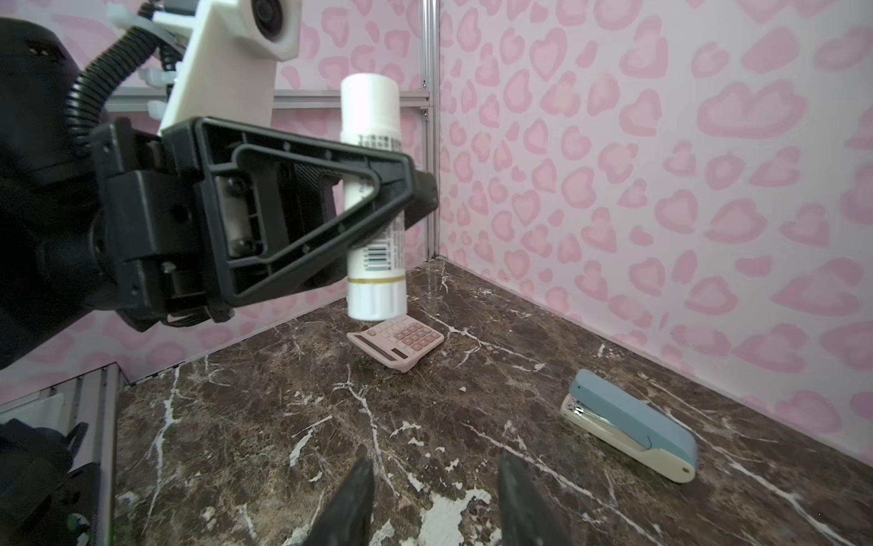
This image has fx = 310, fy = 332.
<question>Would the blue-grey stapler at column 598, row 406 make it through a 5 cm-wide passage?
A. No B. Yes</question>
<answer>A. No</answer>
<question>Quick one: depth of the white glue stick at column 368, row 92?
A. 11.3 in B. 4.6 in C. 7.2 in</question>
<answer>B. 4.6 in</answer>
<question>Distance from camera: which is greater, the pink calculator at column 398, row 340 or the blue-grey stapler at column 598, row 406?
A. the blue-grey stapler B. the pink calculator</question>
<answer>B. the pink calculator</answer>
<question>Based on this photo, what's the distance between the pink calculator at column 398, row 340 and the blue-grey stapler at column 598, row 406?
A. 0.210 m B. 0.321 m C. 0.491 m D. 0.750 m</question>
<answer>B. 0.321 m</answer>
